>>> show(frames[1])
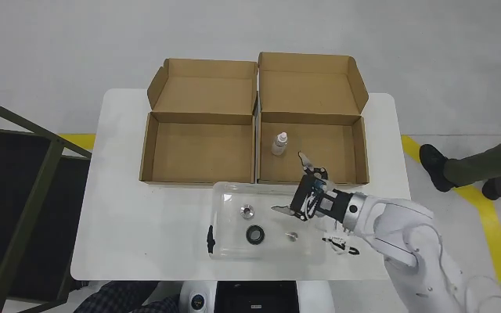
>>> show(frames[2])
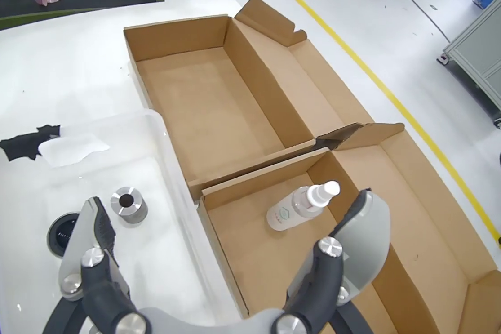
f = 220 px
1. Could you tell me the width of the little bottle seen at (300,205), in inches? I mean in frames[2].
1.5in
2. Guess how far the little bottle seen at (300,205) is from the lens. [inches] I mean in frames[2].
9.6in
